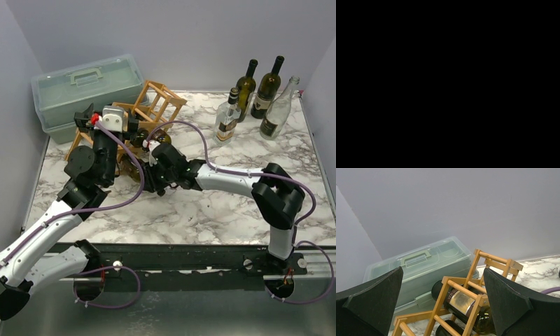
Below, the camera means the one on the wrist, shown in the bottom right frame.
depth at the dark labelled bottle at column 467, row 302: 14 in
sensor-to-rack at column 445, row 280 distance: 15 in
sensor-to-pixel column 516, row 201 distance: 22 in
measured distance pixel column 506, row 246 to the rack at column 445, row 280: 17 in
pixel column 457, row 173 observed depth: 20 in
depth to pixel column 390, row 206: 23 in
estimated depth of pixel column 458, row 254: 20 in
